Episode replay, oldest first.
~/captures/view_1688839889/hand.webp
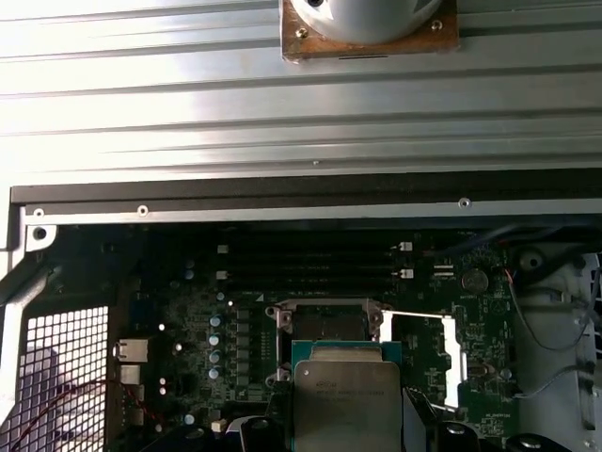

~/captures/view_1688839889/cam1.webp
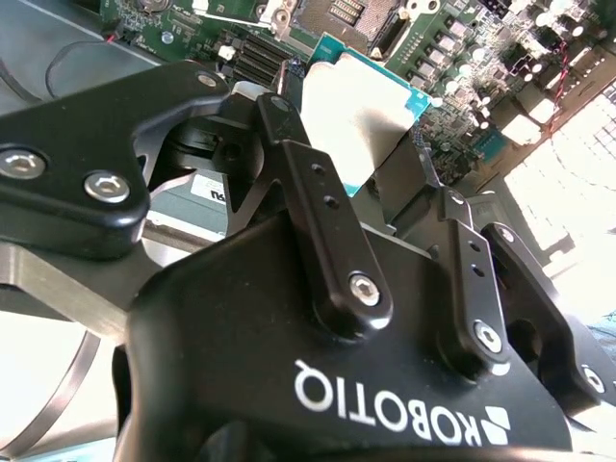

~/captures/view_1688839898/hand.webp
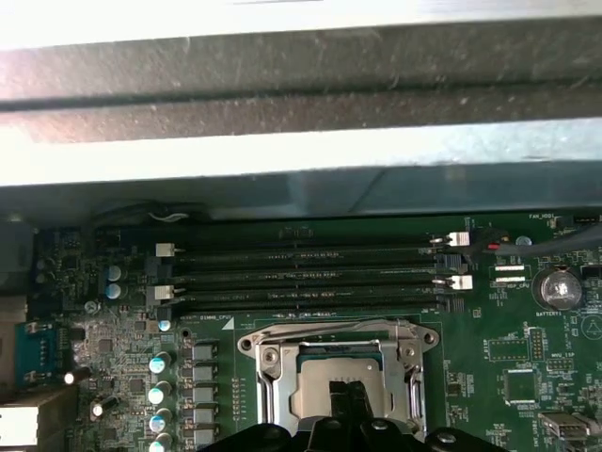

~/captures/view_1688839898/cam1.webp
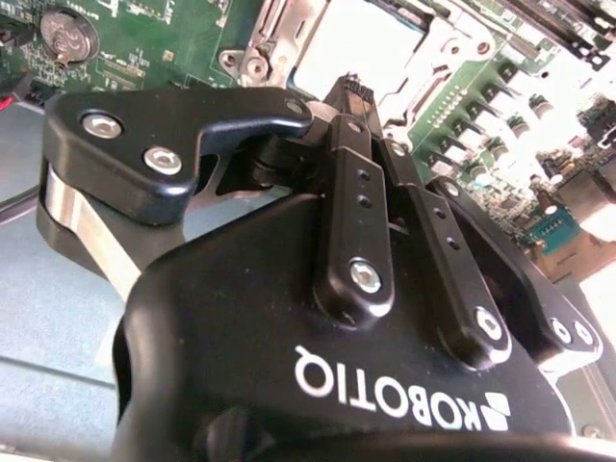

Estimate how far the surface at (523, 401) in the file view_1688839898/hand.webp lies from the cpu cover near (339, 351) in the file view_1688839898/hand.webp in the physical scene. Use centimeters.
9.6
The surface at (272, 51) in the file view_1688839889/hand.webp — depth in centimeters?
34.1
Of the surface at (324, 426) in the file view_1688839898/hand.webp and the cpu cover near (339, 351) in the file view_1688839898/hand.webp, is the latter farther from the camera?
Yes
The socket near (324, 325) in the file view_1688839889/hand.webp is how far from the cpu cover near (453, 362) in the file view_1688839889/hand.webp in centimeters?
10.4
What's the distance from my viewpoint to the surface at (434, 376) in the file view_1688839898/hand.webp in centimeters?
18.8
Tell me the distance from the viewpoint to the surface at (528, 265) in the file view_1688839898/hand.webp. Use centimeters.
19.0
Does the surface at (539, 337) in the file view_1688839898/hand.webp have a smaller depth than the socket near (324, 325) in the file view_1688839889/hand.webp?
Yes
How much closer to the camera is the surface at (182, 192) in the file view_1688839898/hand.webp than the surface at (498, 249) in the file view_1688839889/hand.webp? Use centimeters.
15.4
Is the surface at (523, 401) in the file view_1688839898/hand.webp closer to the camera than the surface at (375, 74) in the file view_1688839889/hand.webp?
Yes
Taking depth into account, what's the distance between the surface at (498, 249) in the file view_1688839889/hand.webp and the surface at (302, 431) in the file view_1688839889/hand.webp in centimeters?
24.2
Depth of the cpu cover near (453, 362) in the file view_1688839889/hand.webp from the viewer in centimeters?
29.0
